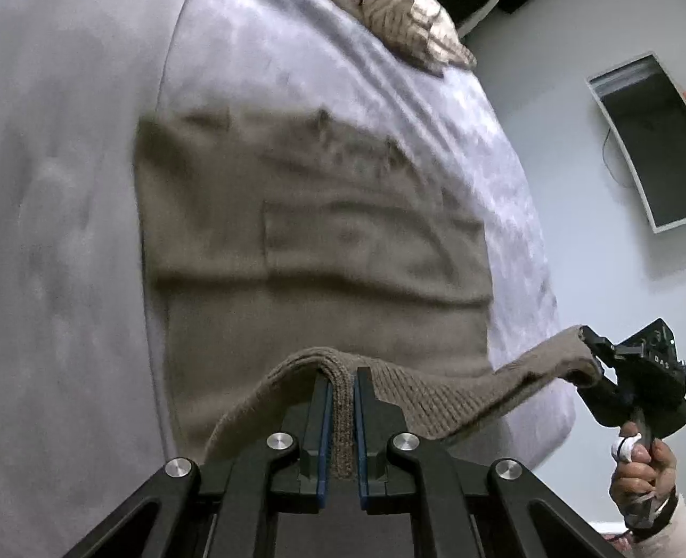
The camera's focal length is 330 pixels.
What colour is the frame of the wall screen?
The frame of the wall screen is white.
Estimate depth: the spot at column 521, row 124. In centimetres, please. Write numbers in words.
one hundred twenty-eight centimetres
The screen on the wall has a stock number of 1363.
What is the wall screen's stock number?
The wall screen's stock number is 1363.
Let me know whether the tan knitted garment at column 299, row 248 is farther from the camera than 60 centimetres. Reply YES or NO.
NO
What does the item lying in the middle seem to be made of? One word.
Fabric
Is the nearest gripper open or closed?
Nearly closed, pinching something
What's the depth of the crumpled patterned cloth at column 411, row 19 in this frame, in centimetres? Write numbers in words.
fifty centimetres
